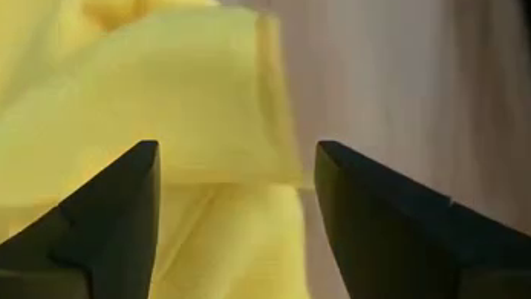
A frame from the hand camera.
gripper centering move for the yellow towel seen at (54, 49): 5.6 cm to the left / 1.0 cm up
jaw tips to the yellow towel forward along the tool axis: 5.2 cm
